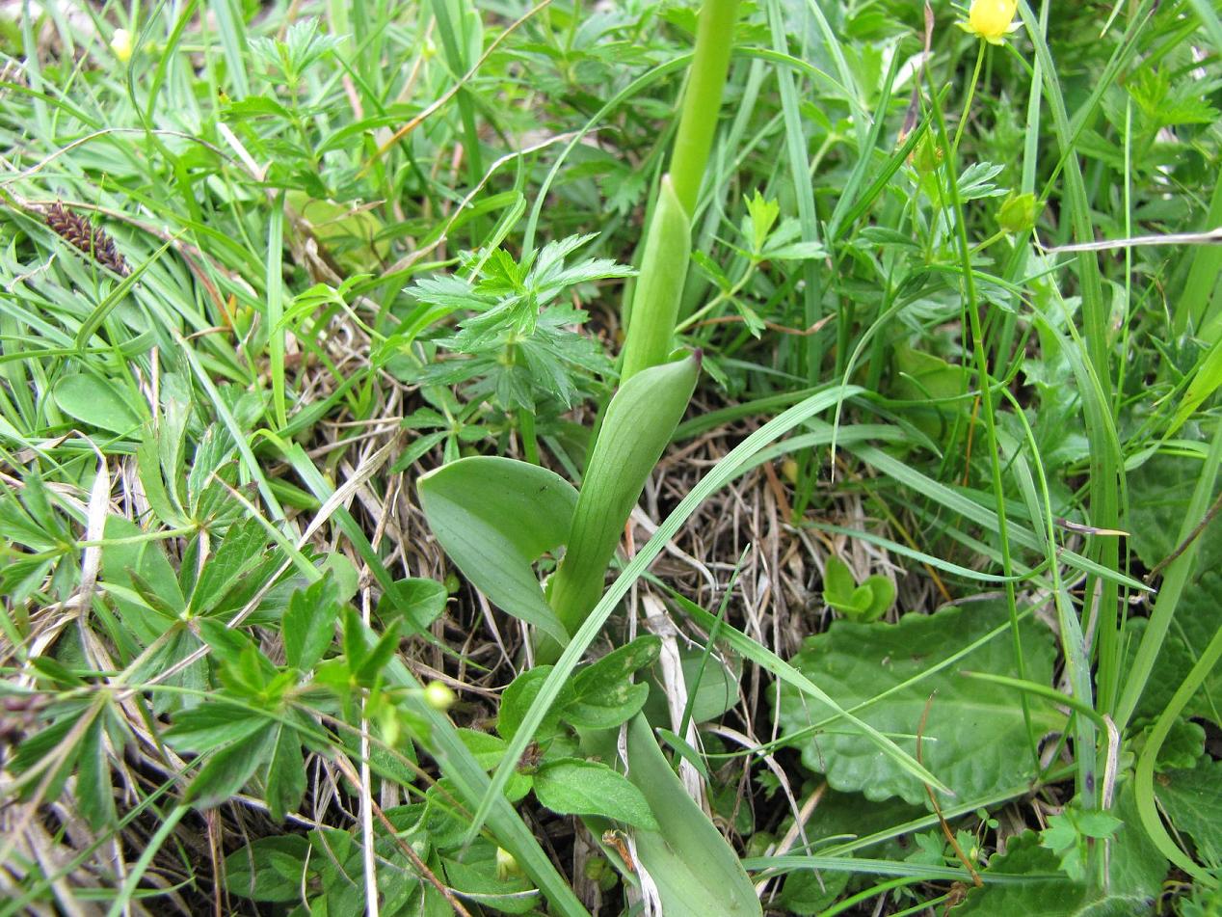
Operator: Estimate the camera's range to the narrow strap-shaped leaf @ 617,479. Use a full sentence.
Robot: The depth at the narrow strap-shaped leaf @ 617,479 is 19.4cm.
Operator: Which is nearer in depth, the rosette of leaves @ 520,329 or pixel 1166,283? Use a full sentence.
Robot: Comparing the rosette of leaves @ 520,329 with pixel 1166,283, the nearer to the camera is the rosette of leaves @ 520,329.
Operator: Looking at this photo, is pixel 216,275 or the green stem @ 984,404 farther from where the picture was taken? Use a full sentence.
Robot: Of pixel 216,275 and the green stem @ 984,404, the one sitting further away is pixel 216,275.
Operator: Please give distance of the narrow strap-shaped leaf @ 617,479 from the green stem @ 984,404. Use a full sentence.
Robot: The narrow strap-shaped leaf @ 617,479 and the green stem @ 984,404 are 7.3cm apart.
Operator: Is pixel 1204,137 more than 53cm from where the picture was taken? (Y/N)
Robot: N
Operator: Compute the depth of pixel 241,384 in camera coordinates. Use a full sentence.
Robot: The distance between the lens and pixel 241,384 is 24.5cm.
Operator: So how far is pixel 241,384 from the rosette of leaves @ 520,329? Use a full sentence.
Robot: The vector from pixel 241,384 to the rosette of leaves @ 520,329 has a length of 7.9cm.
